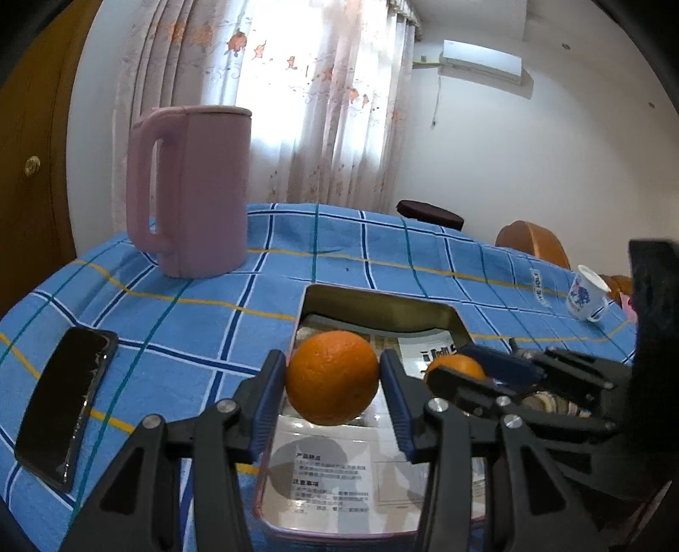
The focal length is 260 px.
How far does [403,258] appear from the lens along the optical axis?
1.355ft

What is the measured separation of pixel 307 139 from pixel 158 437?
1.450m

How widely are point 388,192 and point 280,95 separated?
5.323ft

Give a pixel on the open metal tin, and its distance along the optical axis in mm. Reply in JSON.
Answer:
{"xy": [377, 304], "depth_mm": 245}

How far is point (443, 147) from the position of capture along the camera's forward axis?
210.4cm

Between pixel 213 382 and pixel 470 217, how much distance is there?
2647mm

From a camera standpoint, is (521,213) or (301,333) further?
(521,213)

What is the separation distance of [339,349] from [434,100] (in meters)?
2.819

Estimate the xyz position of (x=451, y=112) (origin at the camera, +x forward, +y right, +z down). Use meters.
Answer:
(1.901, 1.170, -1.744)

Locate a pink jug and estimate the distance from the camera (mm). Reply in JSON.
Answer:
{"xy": [191, 191], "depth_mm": 250}

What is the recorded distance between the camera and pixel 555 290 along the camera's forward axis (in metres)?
0.431

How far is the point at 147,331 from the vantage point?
19.9 centimetres

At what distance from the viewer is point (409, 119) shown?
2.125m

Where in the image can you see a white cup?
(587, 297)

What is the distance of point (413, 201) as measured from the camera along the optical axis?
2249 mm

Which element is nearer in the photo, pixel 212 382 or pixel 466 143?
pixel 212 382

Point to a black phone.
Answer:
(63, 403)

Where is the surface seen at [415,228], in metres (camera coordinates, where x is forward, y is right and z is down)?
(0.440, 0.149, -0.111)

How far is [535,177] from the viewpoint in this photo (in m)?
1.735

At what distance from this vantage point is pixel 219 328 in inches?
8.80

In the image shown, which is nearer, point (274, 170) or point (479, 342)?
point (479, 342)
